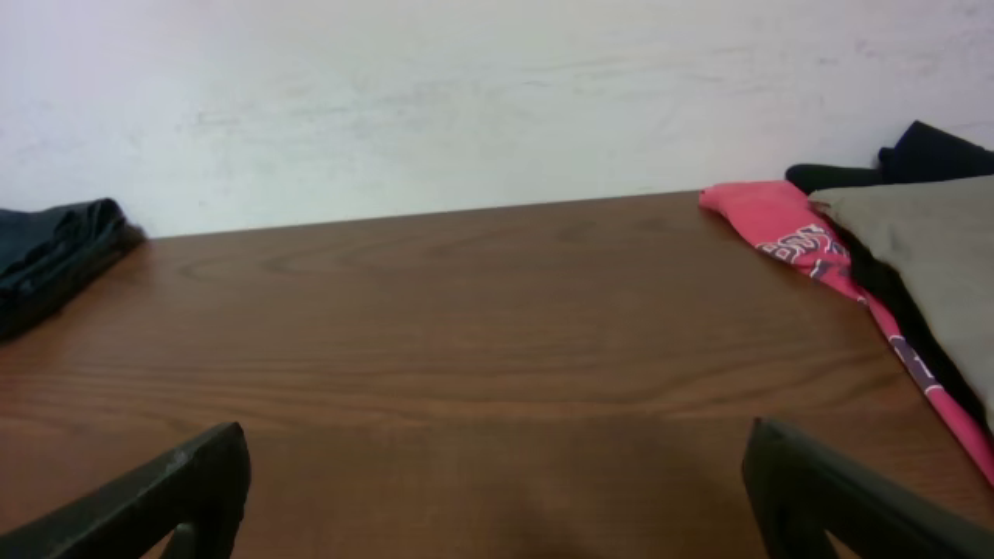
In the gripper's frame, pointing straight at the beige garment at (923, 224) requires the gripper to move down.
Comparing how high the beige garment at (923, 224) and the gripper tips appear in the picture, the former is higher.
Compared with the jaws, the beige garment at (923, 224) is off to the right.
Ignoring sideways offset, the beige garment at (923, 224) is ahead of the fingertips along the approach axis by 11.8 in.
